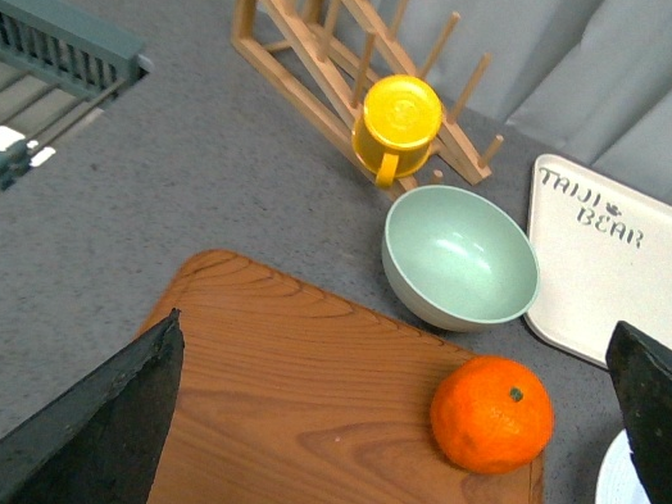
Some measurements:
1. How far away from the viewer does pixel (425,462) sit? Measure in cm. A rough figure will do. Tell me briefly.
The z-distance from the camera to pixel (425,462) is 35 cm.
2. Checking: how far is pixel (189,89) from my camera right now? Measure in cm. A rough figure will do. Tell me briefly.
The distance between the lens and pixel (189,89) is 54 cm.
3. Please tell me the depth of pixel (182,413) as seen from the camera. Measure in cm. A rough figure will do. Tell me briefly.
By my estimate, pixel (182,413) is 32 cm from the camera.
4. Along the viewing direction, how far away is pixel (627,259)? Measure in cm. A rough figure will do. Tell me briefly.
Pixel (627,259) appears at a camera distance of 56 cm.
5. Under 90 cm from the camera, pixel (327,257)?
yep
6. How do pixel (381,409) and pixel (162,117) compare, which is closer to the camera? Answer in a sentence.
Comparing pixel (381,409) with pixel (162,117), the nearer to the camera is pixel (381,409).
